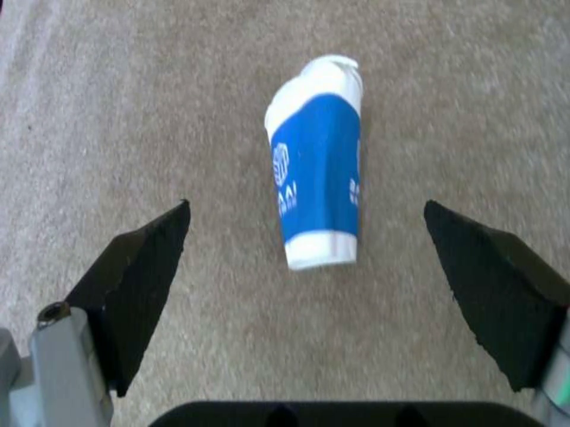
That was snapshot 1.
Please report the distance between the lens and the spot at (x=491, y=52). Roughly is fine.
Its depth is about 27 centimetres.

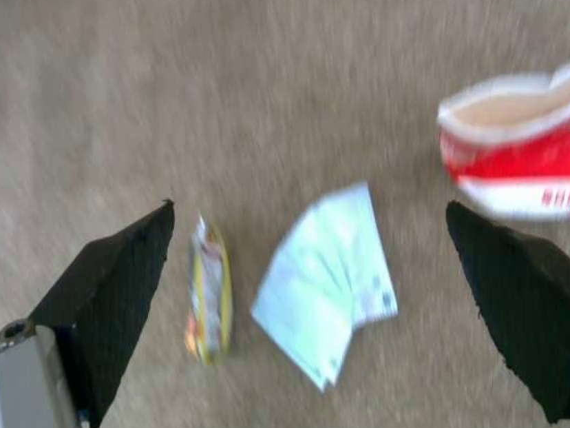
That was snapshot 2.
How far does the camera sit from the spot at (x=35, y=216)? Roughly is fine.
The camera is 42 centimetres from the spot at (x=35, y=216).

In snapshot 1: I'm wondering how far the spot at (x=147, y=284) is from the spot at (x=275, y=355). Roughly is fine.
About 19 centimetres, straight-line.

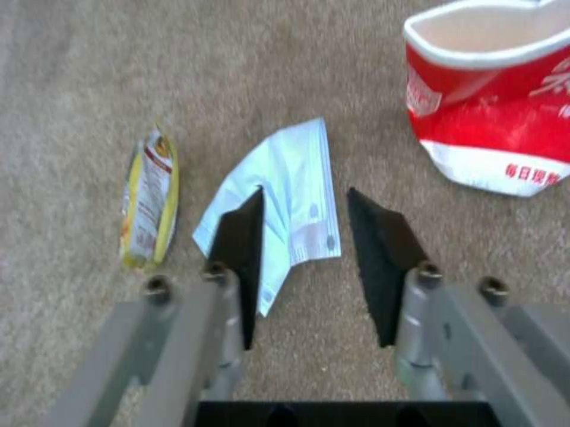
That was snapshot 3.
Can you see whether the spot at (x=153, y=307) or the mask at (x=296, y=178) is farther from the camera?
The mask at (x=296, y=178) is deeper.

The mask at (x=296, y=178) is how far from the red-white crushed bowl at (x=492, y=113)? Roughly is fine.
Roughly 14 centimetres in a straight line.

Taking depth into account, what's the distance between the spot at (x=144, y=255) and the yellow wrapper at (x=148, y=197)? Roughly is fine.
It comes to 4 centimetres.

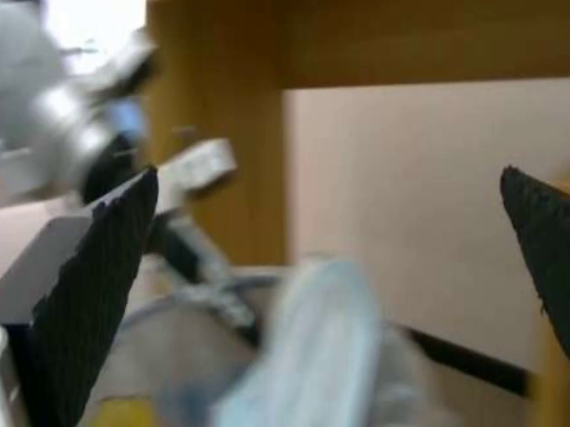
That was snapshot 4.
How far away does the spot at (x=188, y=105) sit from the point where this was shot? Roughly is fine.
87 centimetres from the camera.

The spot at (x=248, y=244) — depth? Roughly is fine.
About 105 centimetres from the camera.

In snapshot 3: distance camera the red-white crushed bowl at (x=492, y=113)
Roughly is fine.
Looks like 20 centimetres.

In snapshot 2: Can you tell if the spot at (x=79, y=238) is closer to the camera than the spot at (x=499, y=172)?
no

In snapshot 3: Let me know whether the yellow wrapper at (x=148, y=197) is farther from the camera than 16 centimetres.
yes

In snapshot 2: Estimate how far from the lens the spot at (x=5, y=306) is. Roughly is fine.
Depth: 40 centimetres.

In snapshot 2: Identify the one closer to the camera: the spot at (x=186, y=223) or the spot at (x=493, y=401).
The spot at (x=493, y=401) is closest.

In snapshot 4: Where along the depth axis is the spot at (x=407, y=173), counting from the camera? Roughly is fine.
That's 117 centimetres.

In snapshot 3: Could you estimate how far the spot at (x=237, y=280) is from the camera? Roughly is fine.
That's 9 centimetres.

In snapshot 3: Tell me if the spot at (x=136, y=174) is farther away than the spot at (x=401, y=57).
no

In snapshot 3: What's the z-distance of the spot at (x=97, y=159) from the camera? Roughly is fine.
Looks like 31 centimetres.

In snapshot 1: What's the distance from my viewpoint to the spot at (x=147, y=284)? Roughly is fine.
I'd say 9 centimetres.

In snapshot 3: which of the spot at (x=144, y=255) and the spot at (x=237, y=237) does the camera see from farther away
Probably the spot at (x=144, y=255).

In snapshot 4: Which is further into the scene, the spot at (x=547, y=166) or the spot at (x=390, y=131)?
The spot at (x=390, y=131) lies farther out.

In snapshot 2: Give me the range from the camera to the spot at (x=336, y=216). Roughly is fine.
Maybe 30 centimetres.

